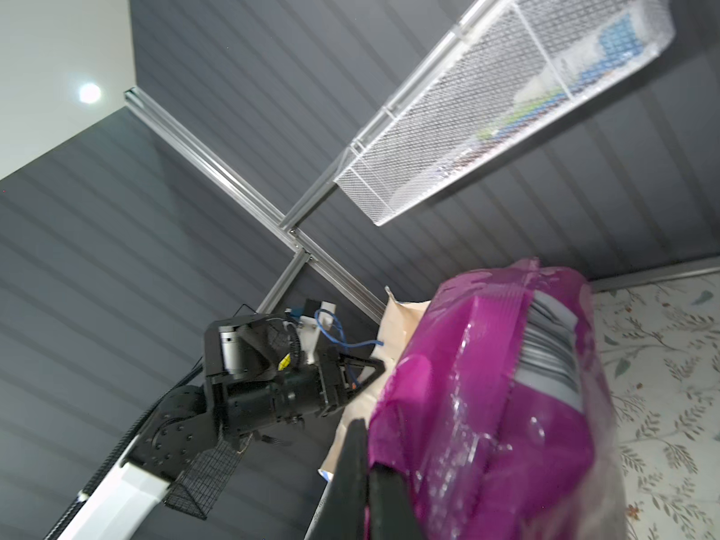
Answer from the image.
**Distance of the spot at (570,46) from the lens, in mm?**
approximately 265 mm

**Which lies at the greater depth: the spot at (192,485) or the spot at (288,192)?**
the spot at (288,192)

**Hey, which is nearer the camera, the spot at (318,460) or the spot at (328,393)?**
the spot at (328,393)

